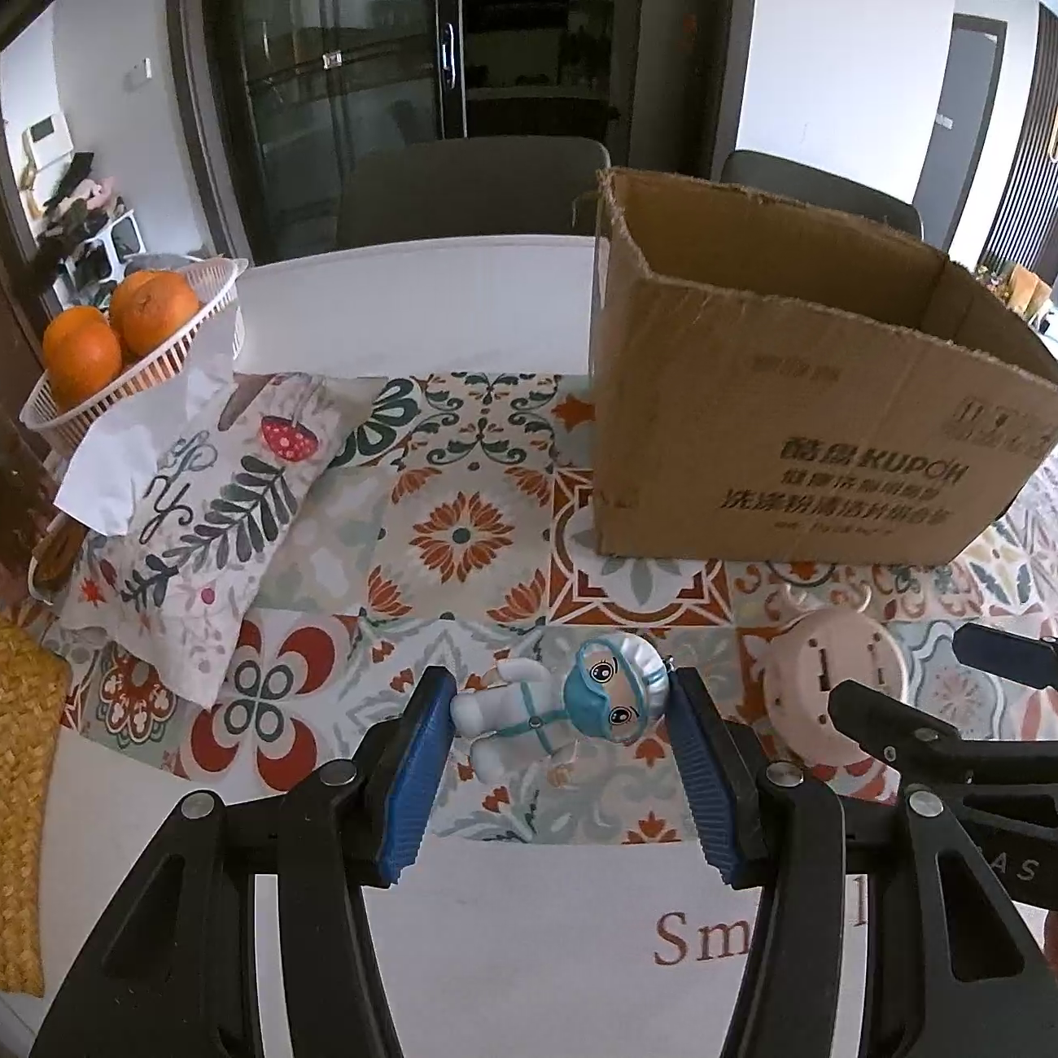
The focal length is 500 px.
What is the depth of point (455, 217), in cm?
51.9
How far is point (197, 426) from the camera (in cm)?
20.9
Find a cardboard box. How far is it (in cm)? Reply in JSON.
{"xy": [807, 387], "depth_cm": 15.4}
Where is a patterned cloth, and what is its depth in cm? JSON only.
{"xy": [441, 541], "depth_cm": 26.0}
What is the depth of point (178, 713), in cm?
19.7
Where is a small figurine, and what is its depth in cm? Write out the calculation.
Pixel: (613, 692)
Edge pixels: (469, 738), (668, 687)
Apparent size = √((668 - 469)² + (738 - 687)²) = 205 px
Physical size ≈ 4.7 cm
Distance from the camera = focal length · physical size / apparent size = 500 · 4.7 / 205 = 11.5 cm
